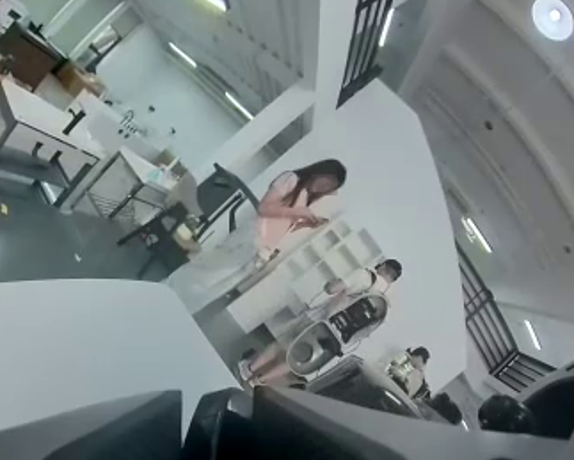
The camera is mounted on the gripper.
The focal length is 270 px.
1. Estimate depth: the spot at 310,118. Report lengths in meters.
Approx. 3.637 m.
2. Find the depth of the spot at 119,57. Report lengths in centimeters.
Approx. 579.3 cm.
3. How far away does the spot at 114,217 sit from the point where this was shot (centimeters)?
Approx. 211.8 cm.
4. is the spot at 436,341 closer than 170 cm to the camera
No.
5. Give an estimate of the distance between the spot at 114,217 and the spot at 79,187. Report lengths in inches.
Approx. 17.1 in.
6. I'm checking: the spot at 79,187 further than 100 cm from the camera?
Yes.
